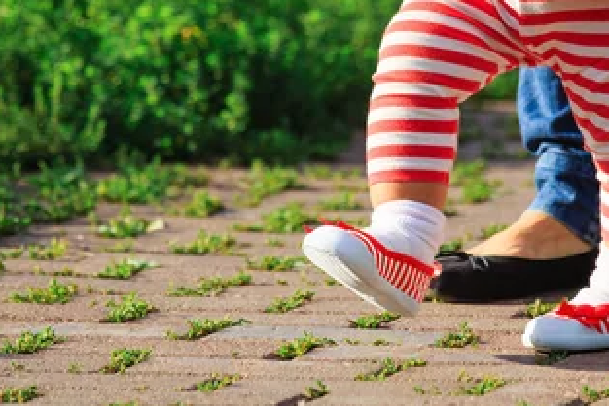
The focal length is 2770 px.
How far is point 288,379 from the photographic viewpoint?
15.2 feet

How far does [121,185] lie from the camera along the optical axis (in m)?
7.29

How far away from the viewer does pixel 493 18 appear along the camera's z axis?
4.83m

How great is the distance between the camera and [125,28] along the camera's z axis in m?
8.38

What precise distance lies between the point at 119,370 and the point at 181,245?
1620mm

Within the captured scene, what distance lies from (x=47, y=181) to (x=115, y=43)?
87 cm

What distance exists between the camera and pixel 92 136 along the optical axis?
7790mm

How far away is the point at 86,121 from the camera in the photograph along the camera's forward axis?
820cm

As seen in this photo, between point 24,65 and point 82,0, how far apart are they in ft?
1.27

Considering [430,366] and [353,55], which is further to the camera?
[353,55]

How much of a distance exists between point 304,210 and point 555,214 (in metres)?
1.28

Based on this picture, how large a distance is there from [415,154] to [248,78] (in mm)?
3663

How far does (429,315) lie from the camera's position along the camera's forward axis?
5.42 metres

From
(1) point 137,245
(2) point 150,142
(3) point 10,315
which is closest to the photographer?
(3) point 10,315

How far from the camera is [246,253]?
6276 millimetres

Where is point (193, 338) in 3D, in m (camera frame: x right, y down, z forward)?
(-0.20, 0.25, 5.11)

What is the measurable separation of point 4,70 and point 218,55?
0.64m

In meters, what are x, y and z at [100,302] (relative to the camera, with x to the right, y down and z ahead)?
(-0.41, 0.20, 5.59)

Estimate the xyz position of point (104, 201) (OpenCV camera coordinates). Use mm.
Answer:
(-523, -5, 7241)

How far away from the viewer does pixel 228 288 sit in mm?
5759

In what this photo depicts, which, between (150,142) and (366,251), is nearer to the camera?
(366,251)

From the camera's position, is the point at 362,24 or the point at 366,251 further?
the point at 362,24

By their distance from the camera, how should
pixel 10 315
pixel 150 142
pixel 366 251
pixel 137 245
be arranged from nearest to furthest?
pixel 366 251, pixel 10 315, pixel 137 245, pixel 150 142
